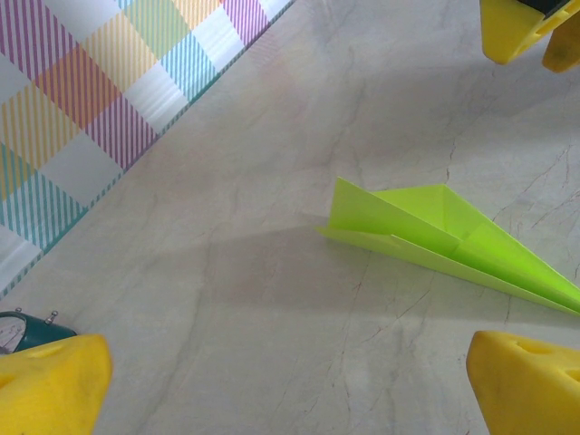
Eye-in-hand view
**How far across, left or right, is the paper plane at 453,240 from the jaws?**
right by 11.5 centimeters

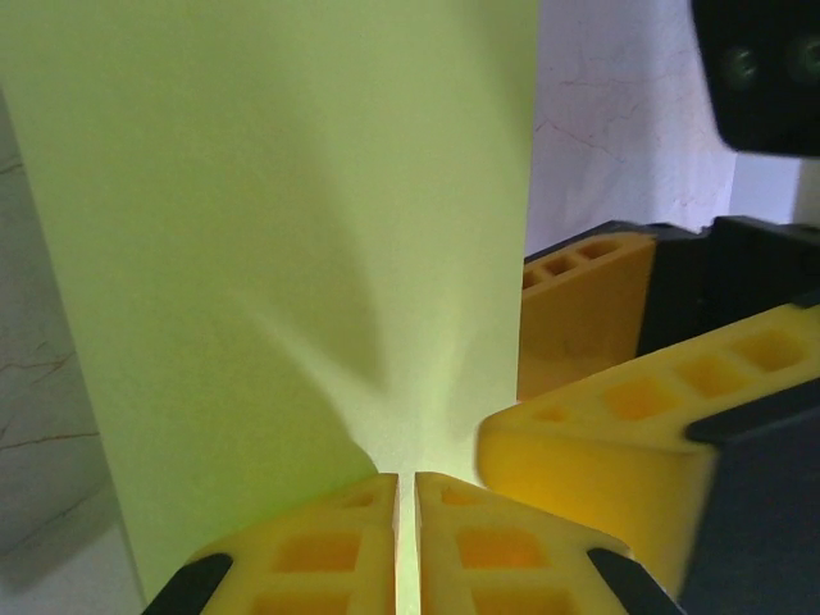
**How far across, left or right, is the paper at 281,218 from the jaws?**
left by 2.3 centimeters

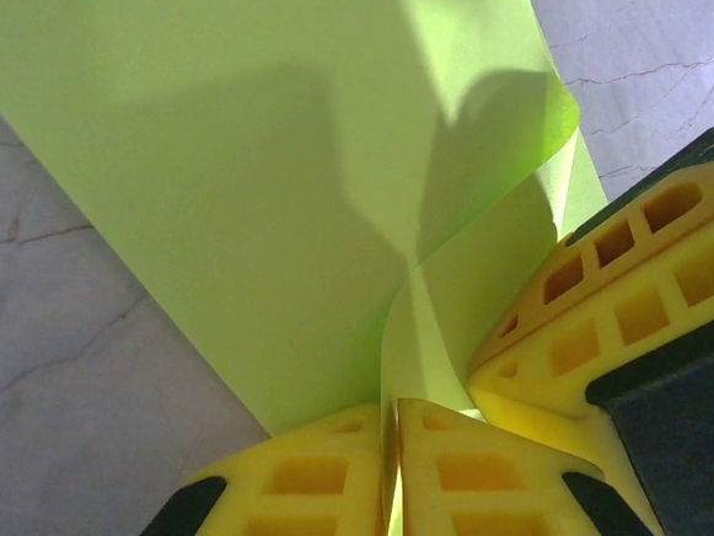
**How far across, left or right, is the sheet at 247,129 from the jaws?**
left by 2.3 centimeters

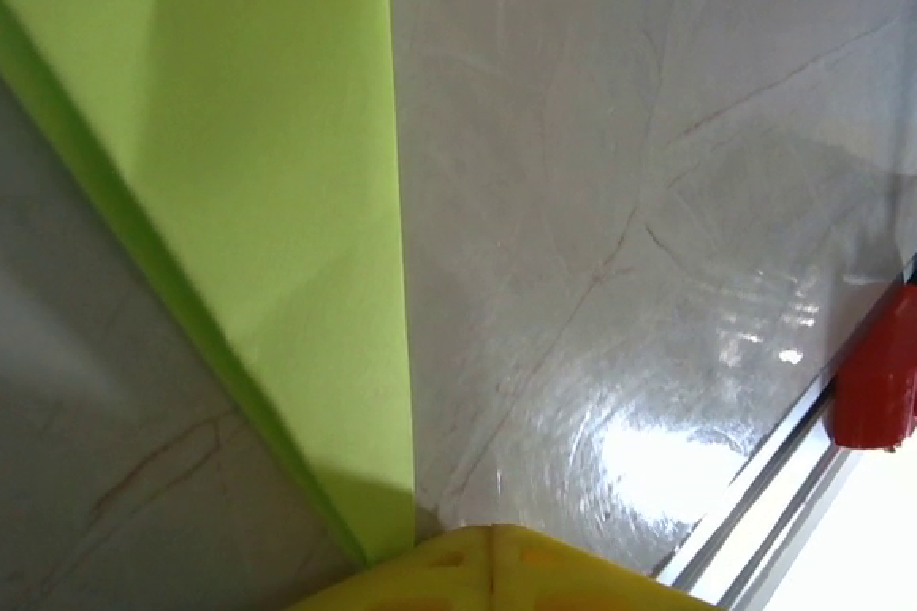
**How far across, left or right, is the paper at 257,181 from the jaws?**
left by 2.1 centimeters

